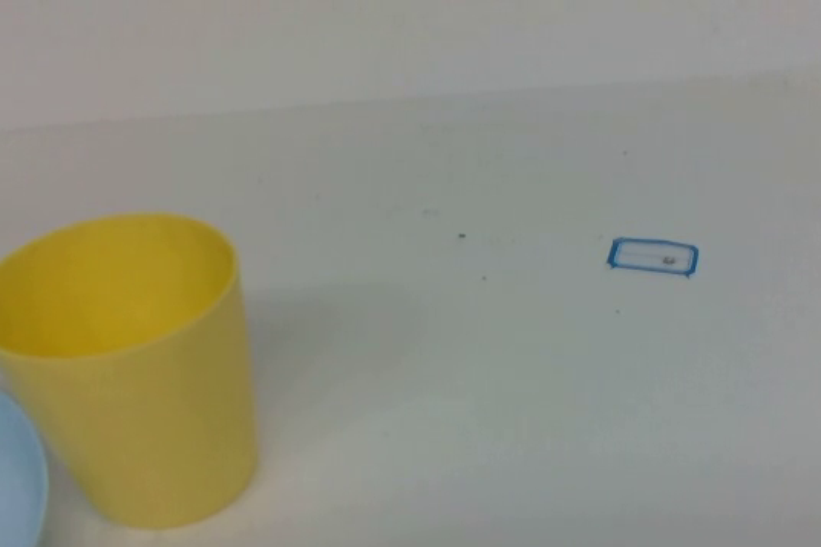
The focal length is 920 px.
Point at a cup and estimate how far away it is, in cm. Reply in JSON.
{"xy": [127, 370], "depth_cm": 26.8}
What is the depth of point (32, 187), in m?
0.50
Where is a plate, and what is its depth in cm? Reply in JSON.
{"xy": [0, 520], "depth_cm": 33.0}
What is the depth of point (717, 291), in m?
0.41
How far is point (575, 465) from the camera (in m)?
0.34
